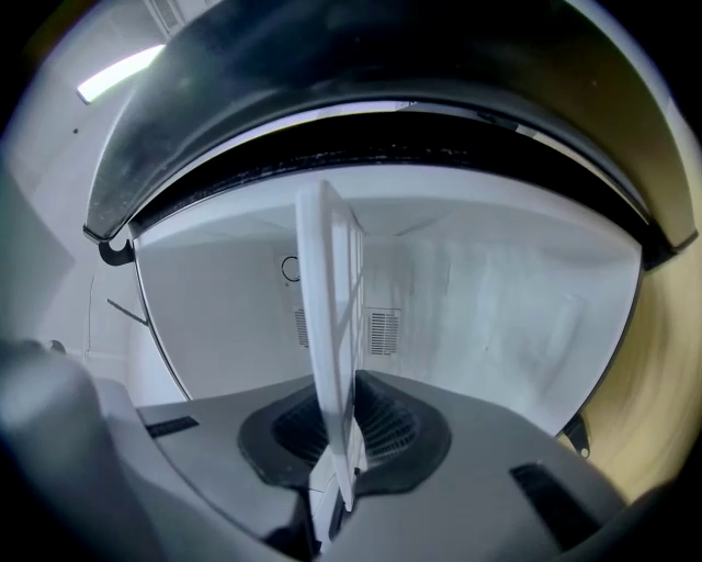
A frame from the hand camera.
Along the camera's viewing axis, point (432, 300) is 25 cm out.
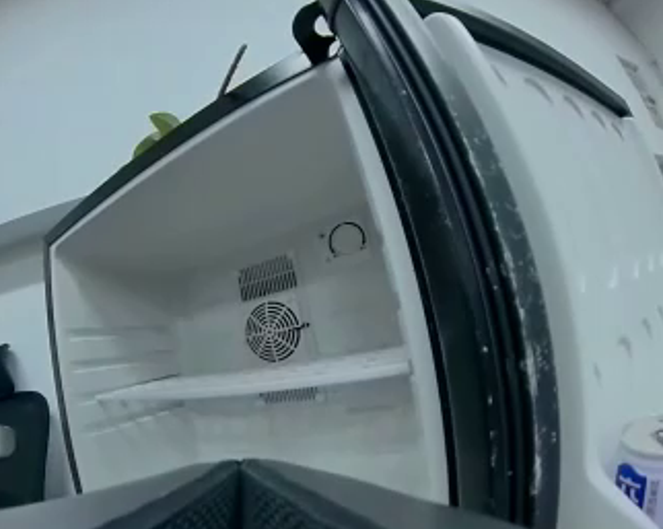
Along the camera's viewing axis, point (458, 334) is 13 cm out.
